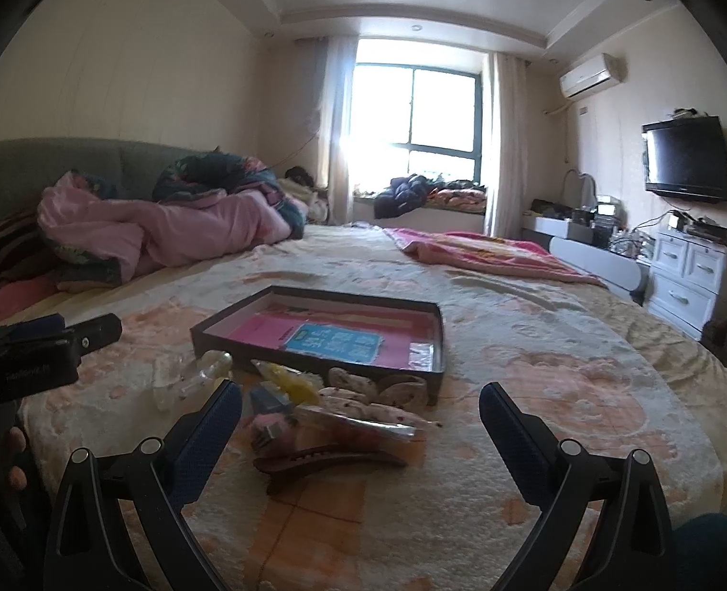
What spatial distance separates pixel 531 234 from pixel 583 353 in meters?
2.702

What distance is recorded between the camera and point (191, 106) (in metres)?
1.633

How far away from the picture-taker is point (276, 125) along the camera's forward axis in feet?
8.932

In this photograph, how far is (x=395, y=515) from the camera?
5.99 inches

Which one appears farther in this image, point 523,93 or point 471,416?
point 523,93

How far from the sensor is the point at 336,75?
93.65 inches

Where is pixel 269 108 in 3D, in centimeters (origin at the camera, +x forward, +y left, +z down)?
(267.0, 103.7, -208.7)

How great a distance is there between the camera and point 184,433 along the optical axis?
0.068 metres

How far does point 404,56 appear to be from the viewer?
8.759 feet

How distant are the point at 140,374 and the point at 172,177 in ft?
3.834

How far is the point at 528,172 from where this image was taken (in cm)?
257.4

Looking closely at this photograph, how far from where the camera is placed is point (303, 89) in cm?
257.5

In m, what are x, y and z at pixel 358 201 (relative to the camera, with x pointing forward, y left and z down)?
(2.946, 0.053, -0.975)

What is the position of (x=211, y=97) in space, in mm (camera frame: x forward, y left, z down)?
(1829, 1282, -1696)

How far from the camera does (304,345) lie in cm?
38.0

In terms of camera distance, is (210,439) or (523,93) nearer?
(210,439)

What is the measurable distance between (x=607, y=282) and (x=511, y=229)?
4.802ft

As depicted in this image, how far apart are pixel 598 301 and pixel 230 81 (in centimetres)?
310.1

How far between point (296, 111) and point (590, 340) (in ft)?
10.658

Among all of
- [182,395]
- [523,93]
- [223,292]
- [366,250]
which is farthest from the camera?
[523,93]

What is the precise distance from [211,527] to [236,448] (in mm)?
76

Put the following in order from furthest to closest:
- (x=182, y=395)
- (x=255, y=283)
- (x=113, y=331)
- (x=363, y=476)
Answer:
(x=255, y=283) → (x=182, y=395) → (x=363, y=476) → (x=113, y=331)

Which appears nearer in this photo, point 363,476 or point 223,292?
point 363,476
